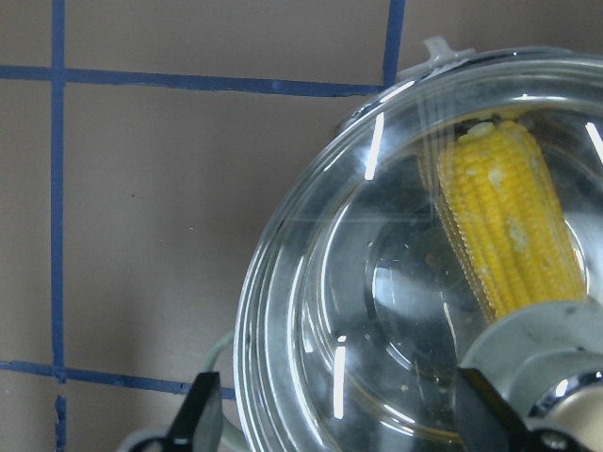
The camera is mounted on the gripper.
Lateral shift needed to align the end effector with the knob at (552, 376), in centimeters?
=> Roughly 6 centimeters right.
